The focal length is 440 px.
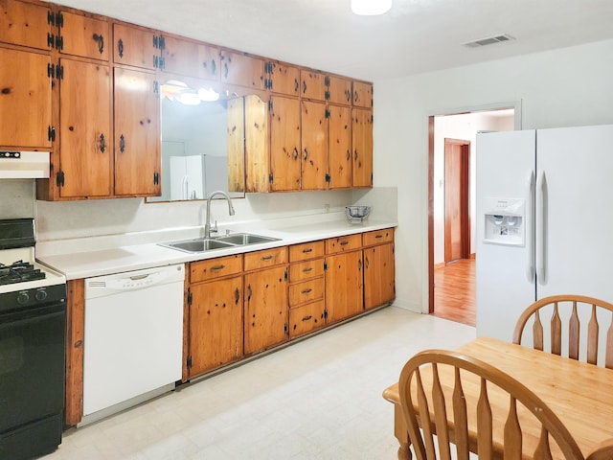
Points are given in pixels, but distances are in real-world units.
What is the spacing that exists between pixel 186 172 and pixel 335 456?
2.42 metres

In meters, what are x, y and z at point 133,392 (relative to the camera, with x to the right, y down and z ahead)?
(-1.04, 0.98, 2.64)

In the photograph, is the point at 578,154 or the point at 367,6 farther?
the point at 578,154

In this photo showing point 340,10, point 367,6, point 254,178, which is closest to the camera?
point 367,6

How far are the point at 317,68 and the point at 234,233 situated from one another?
5.72ft

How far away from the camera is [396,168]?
4.70m

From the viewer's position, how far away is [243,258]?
322 cm

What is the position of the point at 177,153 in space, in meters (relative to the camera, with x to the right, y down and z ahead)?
(-1.03, -0.61, 3.50)

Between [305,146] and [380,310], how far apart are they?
1915mm

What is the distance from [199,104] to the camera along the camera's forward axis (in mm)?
3695

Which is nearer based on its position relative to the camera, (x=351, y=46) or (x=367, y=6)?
(x=367, y=6)

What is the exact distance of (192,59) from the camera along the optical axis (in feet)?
10.6

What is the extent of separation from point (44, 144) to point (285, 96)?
2056 mm

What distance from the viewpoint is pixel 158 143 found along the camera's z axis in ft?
10.1

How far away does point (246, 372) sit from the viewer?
3.20 m

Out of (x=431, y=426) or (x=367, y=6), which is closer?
(x=431, y=426)

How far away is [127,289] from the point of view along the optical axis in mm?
2564

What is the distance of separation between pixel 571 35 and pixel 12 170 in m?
3.78

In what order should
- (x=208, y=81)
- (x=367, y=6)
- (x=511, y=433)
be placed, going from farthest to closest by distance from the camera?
(x=208, y=81), (x=367, y=6), (x=511, y=433)

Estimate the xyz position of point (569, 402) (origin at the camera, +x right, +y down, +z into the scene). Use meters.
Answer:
(0.82, 0.53, 1.36)

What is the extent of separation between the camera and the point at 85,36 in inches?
106

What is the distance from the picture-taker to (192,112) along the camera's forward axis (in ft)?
11.9

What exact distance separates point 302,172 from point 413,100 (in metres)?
1.42
